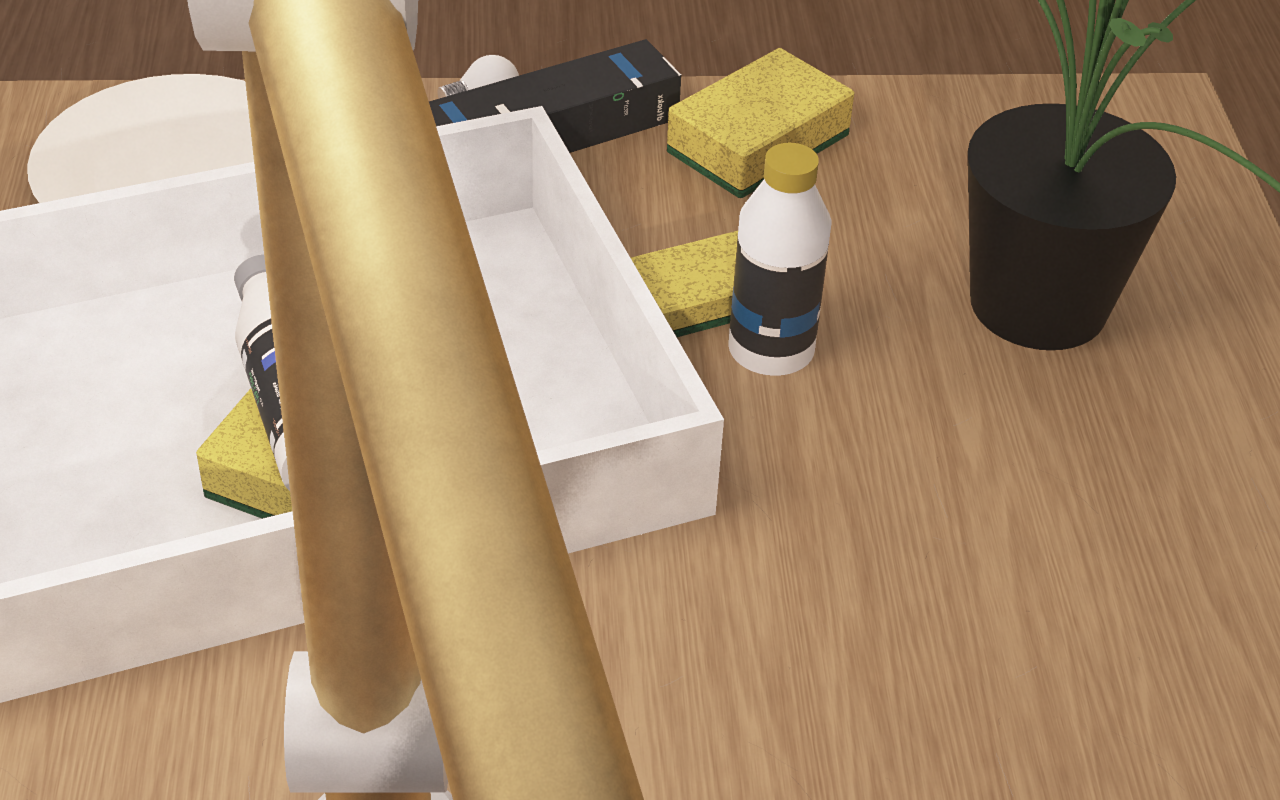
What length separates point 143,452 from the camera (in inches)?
42.96

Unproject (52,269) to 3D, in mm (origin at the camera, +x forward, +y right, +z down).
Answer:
(1158, -354, -79)

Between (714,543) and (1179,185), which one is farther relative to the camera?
(1179,185)

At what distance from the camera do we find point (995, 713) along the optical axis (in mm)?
983

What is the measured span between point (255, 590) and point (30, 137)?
1.569 ft

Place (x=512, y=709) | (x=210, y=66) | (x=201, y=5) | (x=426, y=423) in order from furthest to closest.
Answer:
(x=210, y=66) → (x=201, y=5) → (x=426, y=423) → (x=512, y=709)

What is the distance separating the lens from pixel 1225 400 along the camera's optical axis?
1156 millimetres

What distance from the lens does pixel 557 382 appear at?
1.144 m

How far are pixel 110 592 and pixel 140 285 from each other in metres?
0.301

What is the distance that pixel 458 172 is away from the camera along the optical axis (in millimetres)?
1221

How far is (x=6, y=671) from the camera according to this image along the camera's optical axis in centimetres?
95.3

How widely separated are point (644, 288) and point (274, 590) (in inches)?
10.77

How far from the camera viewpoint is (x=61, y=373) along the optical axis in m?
1.135

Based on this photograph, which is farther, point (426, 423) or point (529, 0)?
point (529, 0)

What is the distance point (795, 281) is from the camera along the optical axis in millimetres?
1108

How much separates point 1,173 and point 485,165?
32.9 cm

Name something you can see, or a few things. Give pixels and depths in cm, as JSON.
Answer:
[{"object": "bottle", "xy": [780, 265], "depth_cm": 109.9}]

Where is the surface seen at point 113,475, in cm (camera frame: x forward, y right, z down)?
(107.8, -29.5, 4.2)
